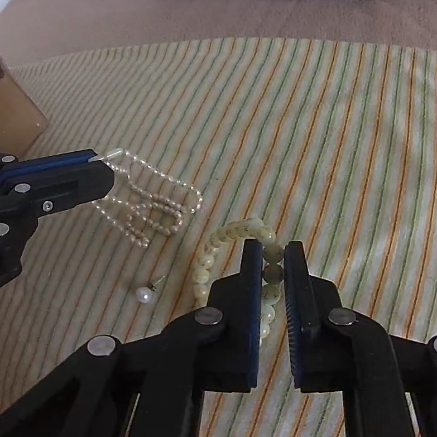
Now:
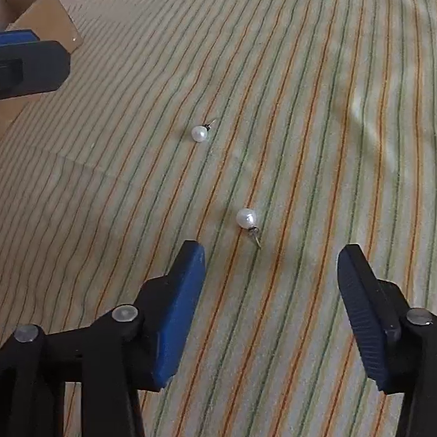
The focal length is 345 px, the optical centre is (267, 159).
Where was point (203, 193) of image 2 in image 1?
hidden
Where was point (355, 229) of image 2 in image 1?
[281, 422]
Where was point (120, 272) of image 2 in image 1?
hidden
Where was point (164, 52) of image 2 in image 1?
[119, 169]
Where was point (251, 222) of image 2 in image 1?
hidden
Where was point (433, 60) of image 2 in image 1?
[413, 226]
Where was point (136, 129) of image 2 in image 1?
[87, 268]
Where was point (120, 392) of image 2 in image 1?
on the gripper
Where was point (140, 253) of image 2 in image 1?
hidden
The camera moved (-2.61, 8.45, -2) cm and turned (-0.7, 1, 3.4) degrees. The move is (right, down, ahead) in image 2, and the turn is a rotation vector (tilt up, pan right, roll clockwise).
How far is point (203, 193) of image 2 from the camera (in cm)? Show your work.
Same point in image 1: hidden, so can't triangulate
Depth by eye ≈ 16.2 cm
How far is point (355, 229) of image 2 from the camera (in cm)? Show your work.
Same point in image 1: (281, 422)
Lens distortion: too large to triangulate
Depth by eye ≈ 14.1 cm
